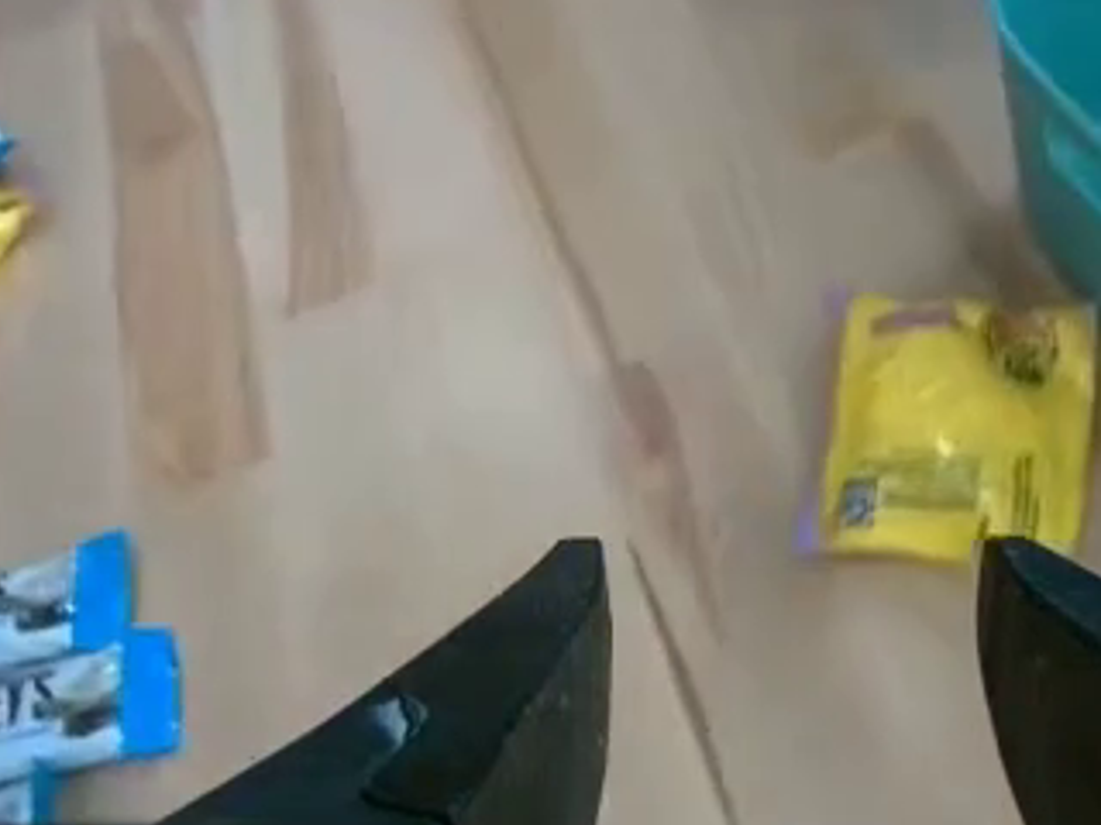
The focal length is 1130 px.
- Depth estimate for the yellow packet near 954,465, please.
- ~26.6 cm
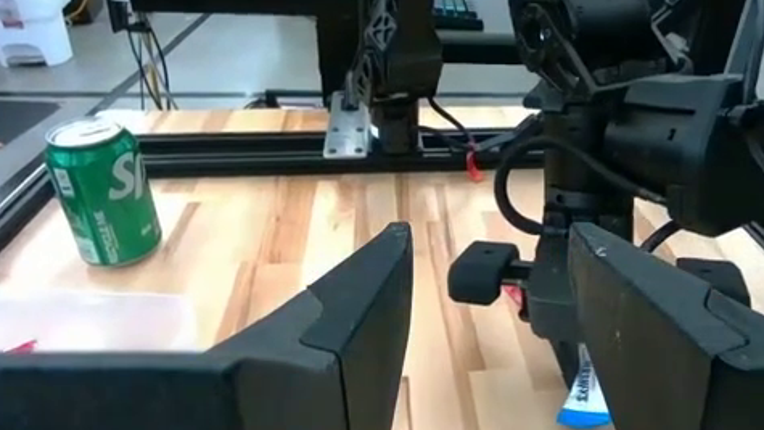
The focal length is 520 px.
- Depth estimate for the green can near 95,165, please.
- ~40.4 cm
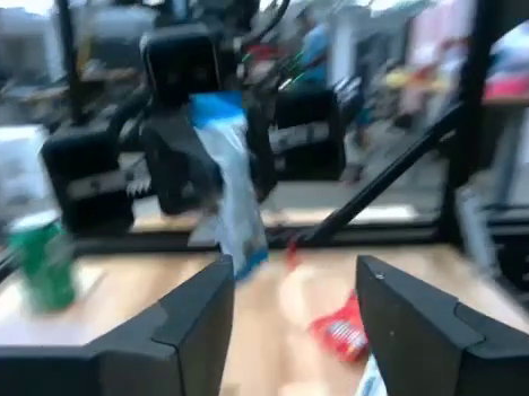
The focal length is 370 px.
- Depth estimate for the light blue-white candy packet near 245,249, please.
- ~17.7 cm
